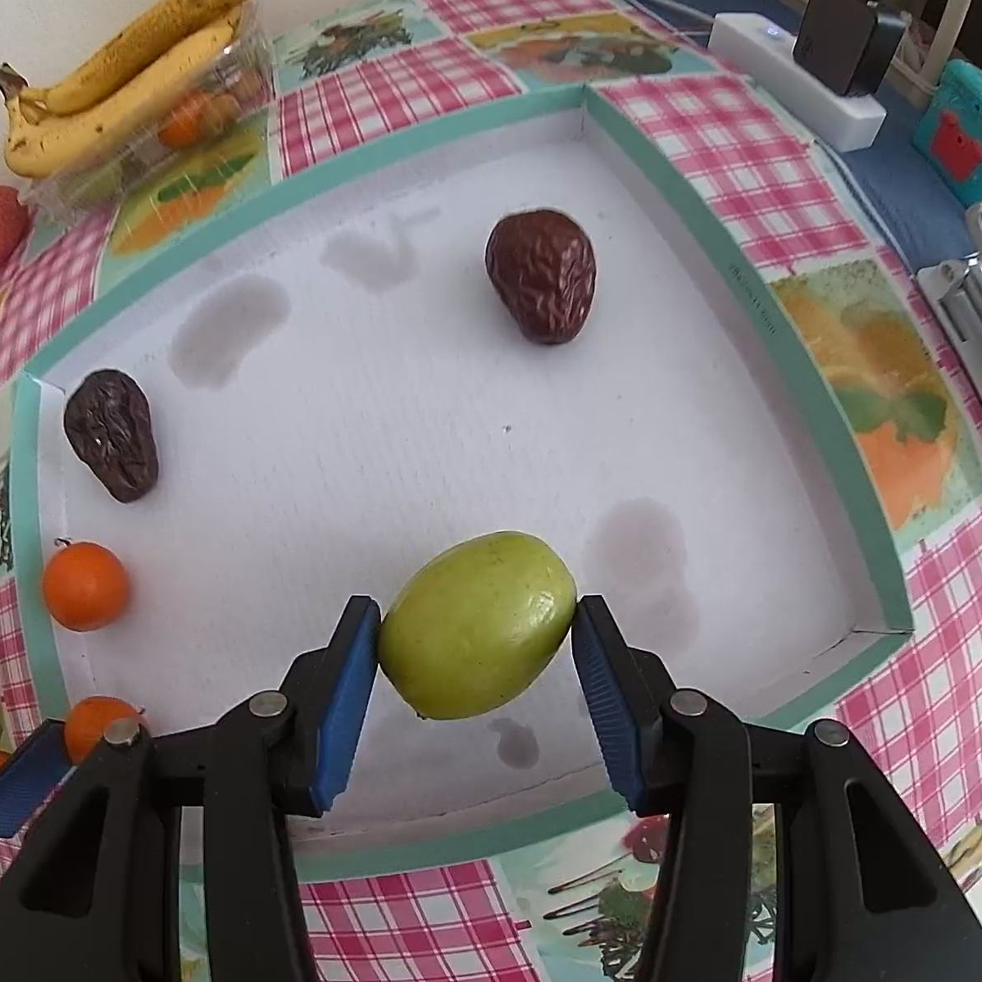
**Question:** Looking at the green fruit, how wide is it, in cm? No need to be exact. Leave out the unit.
**Answer:** 5

**Question:** what depth is the green fruit at
Measure in cm. No need to be exact. Leave out the unit.
**Answer:** 10

